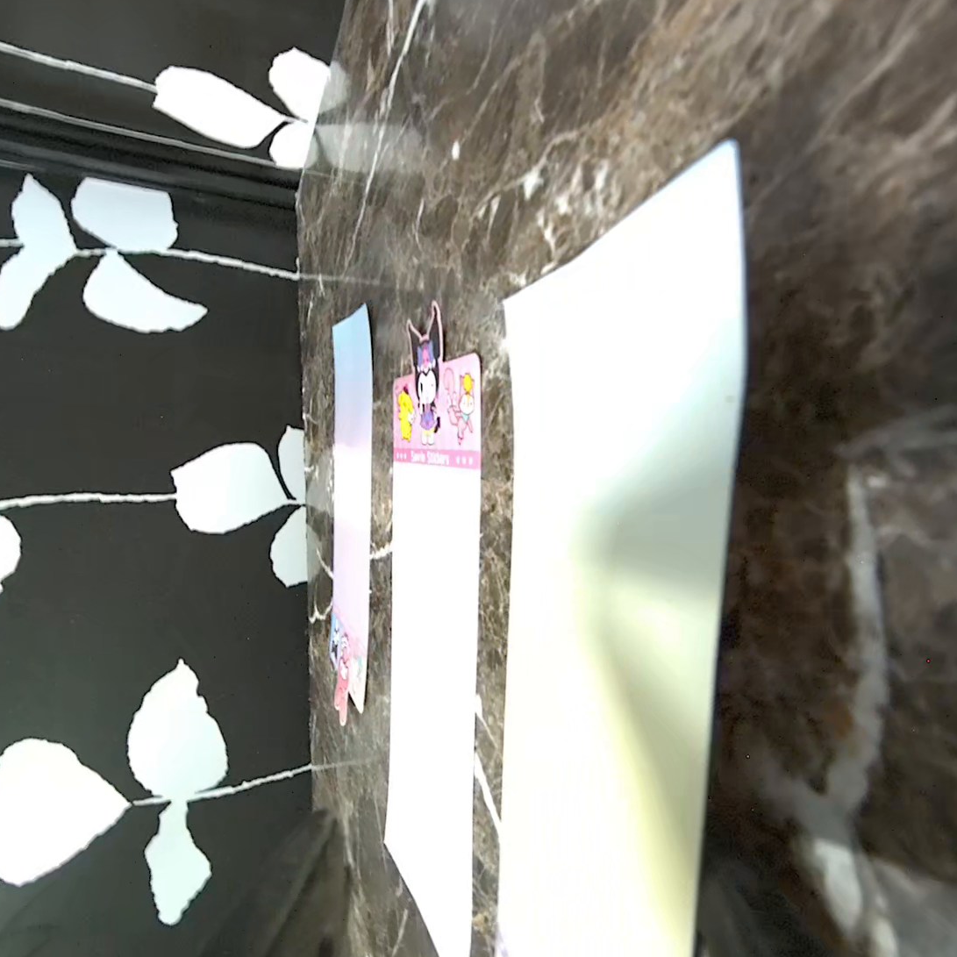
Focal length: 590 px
After going 0.02 meters forward, am I still short of the gradient sheet located at [618, 546]? Yes or no?
=> Yes
left or right of the gripper, the gradient sheet located at [618, 546]? Answer in a sentence.
=> From the hand's current position, the gradient sheet located at [618, 546] is to the right.
